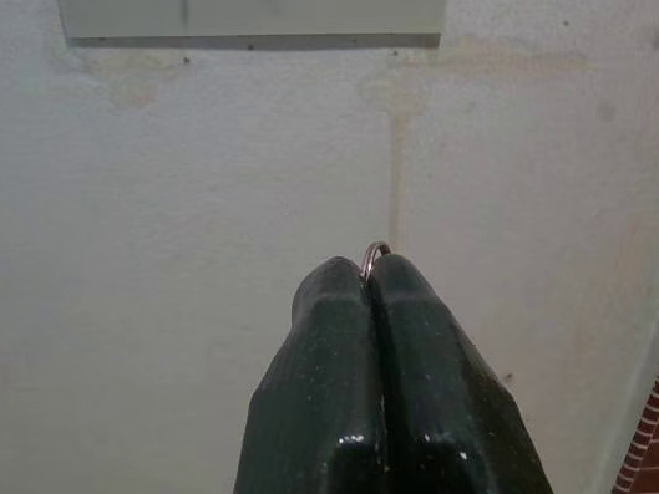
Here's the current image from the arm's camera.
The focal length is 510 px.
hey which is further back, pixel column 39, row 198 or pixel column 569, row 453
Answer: Pixel column 569, row 453.
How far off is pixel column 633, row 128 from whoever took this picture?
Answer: 45.9 cm.
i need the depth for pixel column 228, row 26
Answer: 39.9 cm.
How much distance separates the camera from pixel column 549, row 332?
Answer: 56.5 cm.
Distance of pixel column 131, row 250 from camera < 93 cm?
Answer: Yes.
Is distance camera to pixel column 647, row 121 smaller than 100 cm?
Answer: Yes.
